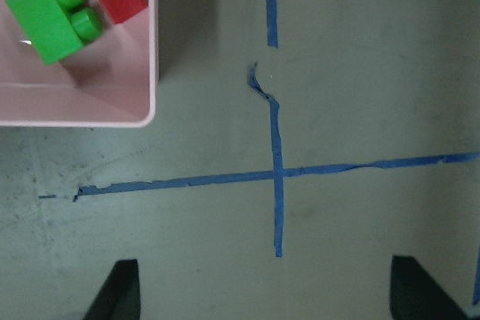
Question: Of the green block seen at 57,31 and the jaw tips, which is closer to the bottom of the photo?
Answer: the jaw tips

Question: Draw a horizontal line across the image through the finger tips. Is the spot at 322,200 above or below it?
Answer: above

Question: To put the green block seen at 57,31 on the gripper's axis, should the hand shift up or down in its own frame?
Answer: up

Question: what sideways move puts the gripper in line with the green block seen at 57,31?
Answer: left by 0.161 m

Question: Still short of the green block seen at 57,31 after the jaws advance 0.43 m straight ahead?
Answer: no

